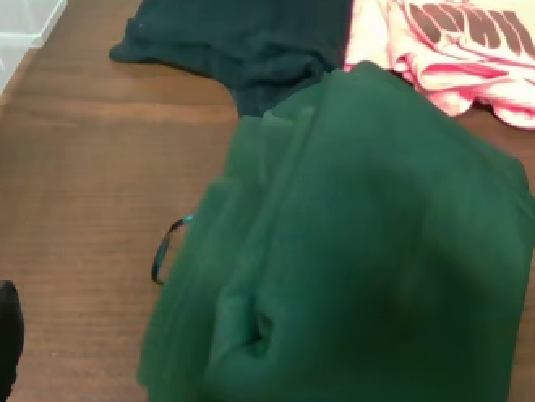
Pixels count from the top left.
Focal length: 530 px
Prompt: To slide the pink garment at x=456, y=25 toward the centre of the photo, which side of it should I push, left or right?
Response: Right

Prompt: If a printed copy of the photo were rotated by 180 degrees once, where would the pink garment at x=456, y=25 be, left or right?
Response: Left

